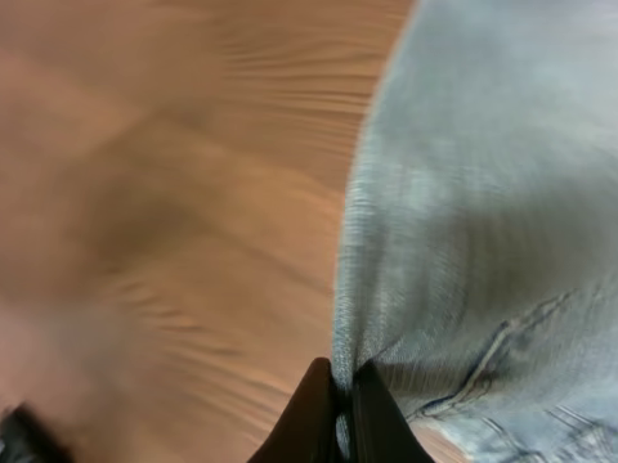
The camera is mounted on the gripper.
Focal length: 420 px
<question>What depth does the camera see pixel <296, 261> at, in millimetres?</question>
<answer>357</answer>
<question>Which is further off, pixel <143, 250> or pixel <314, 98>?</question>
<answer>pixel <143, 250></answer>
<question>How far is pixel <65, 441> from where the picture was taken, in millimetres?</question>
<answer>471</answer>
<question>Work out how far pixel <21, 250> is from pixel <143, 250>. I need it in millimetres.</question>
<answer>208</answer>
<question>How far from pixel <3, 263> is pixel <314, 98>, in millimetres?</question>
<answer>459</answer>
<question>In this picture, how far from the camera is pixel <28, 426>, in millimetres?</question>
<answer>480</answer>
